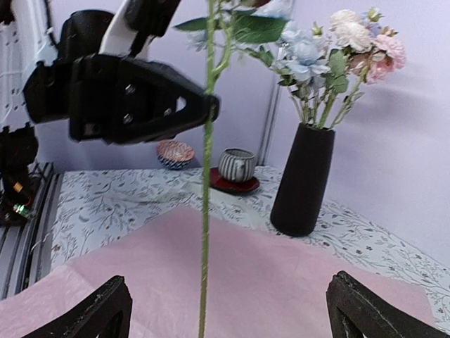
Q: Would it be wrong to say the black vase is in the right half of the picture?
A: no
Q: For the quickest grab of the black vase, should the gripper parked at the left or right edge of the picture be used?
A: right
